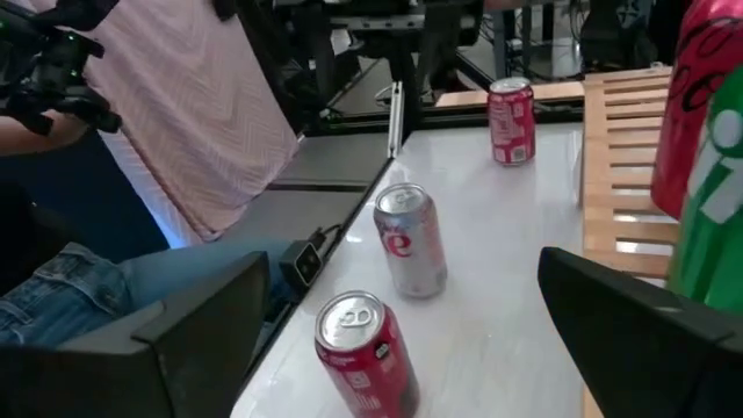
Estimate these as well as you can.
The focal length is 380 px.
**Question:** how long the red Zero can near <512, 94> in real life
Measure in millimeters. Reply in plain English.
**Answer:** close to 127 mm

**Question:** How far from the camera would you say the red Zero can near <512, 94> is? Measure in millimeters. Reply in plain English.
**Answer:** It's about 526 mm away.

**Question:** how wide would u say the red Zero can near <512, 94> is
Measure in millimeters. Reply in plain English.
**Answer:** It's about 62 mm across.

